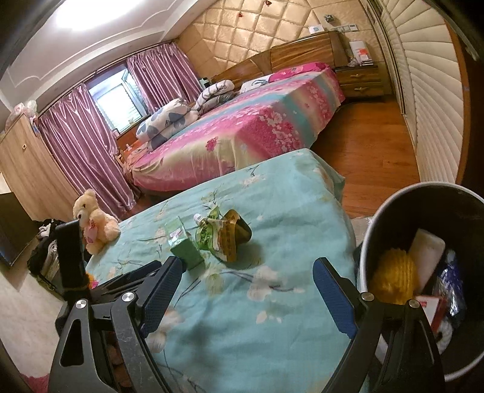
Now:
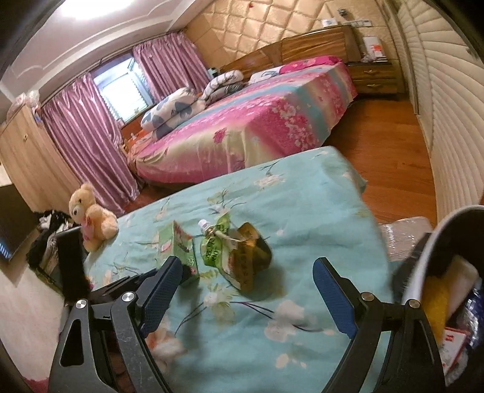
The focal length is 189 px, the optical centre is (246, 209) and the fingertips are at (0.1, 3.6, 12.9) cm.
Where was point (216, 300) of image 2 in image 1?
[209, 274]
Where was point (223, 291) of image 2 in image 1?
[214, 266]
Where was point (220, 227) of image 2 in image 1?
[211, 217]
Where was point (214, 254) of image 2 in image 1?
[207, 239]
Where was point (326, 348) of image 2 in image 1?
[297, 303]
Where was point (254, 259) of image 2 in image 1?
[236, 234]
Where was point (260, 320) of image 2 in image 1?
[243, 285]
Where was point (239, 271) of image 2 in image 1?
[225, 245]
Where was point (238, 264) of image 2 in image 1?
[224, 240]
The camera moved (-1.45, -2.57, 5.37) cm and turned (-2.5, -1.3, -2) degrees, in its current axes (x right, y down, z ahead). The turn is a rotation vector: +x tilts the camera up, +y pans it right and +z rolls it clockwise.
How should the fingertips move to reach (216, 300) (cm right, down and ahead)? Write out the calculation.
Match in image 1: (209, 274)
Lens distortion: too large to triangulate
Estimated depth ≈ 19.0 cm
Right of the camera ≈ -3.3 cm
Down from the camera ≈ 10.1 cm
Offset = (right, down, depth) − fingertips = (-3.3, 10.1, 19.0) − (0.1, 3.6, 12.9) = (-3.4, 6.5, 6.1) cm
Between the fingers? no
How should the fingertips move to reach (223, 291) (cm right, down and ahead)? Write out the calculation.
Match in image 1: (214, 266)
Lens distortion: too large to triangulate
Estimated depth ≈ 19.5 cm
Right of the camera ≈ -2.6 cm
Down from the camera ≈ 9.1 cm
Offset = (right, down, depth) − fingertips = (-2.6, 9.1, 19.5) − (0.1, 3.6, 12.9) = (-2.7, 5.5, 6.6) cm
Between the fingers? no
